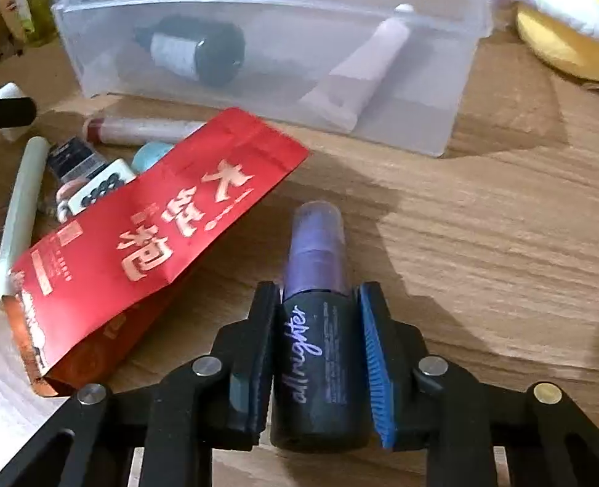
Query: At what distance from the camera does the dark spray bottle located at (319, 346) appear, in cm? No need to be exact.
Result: Looks like 10 cm.
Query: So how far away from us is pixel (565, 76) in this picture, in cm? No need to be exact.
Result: I'd estimate 23 cm.
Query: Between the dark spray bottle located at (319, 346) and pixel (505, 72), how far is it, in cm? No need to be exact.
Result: They're about 25 cm apart.
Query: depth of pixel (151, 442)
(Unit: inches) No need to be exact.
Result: Looks like 2 in.
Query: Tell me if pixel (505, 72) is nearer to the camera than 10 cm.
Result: no
